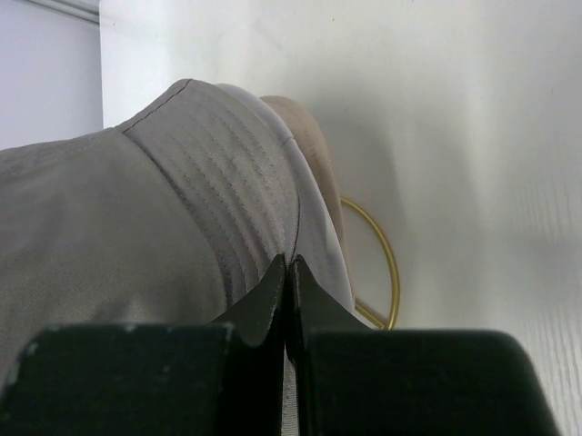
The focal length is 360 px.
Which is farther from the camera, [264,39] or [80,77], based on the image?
[80,77]

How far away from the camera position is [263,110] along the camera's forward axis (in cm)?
17.2

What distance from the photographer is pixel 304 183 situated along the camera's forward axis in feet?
0.547

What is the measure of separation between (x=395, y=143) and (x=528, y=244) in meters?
0.103

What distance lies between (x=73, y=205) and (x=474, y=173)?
0.719 ft

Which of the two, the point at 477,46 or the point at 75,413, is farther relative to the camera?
the point at 477,46

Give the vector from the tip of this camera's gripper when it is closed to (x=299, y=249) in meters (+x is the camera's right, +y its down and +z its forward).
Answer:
(0.003, -0.004, 0.014)

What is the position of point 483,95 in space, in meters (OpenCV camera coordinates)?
(0.107, -0.071, 0.201)

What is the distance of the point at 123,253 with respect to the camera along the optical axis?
169 mm

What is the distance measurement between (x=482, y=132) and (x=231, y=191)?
146mm

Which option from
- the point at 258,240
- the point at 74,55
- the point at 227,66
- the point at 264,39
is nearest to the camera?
the point at 258,240

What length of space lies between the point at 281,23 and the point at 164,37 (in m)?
0.261

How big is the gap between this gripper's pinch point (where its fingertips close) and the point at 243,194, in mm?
42

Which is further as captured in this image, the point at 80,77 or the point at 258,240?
the point at 80,77

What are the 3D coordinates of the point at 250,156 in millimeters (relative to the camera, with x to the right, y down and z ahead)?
(-21, -31, 170)

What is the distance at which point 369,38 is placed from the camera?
0.834 ft

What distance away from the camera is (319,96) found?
11.49 inches

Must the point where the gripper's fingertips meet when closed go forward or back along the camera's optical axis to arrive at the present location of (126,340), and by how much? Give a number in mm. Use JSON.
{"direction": "back", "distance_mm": 115}

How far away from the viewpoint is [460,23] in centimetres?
20.8

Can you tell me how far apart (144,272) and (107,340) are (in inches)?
5.65

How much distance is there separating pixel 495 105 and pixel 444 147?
35mm

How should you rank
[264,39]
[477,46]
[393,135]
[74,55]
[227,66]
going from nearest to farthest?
1. [477,46]
2. [393,135]
3. [264,39]
4. [227,66]
5. [74,55]

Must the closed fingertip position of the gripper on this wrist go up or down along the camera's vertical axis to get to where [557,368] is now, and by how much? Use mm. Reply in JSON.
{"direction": "down", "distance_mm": 59}

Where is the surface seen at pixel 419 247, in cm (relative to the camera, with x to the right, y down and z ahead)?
(8.2, 1.8, 23.3)

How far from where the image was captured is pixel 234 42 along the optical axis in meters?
0.376

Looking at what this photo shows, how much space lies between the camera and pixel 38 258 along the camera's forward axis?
164 millimetres

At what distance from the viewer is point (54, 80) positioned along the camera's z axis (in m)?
0.767
